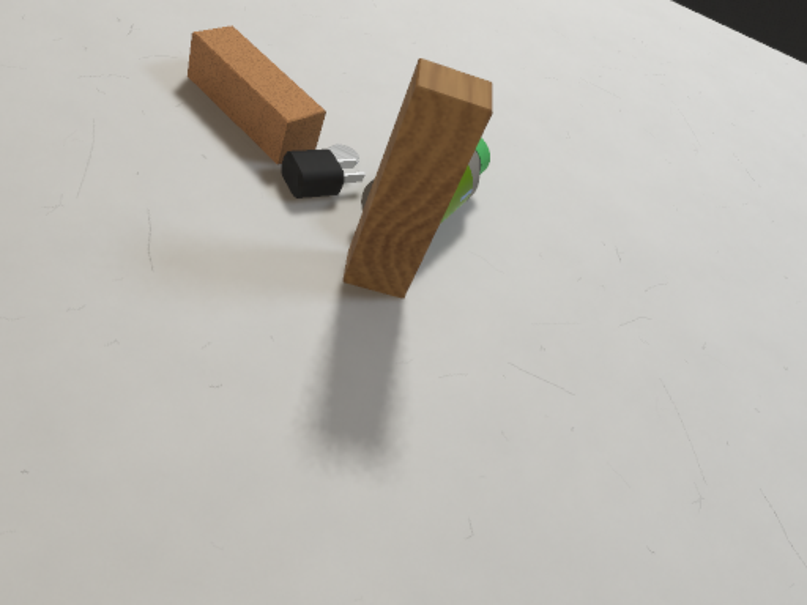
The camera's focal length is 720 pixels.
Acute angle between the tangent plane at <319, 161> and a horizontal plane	0°
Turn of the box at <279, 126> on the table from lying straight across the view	45°
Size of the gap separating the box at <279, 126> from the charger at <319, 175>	0.2 in
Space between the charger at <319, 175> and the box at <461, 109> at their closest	1.6 in
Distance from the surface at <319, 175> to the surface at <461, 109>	5.1 in
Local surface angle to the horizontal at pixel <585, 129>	0°
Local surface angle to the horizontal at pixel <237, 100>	90°
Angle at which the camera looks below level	45°
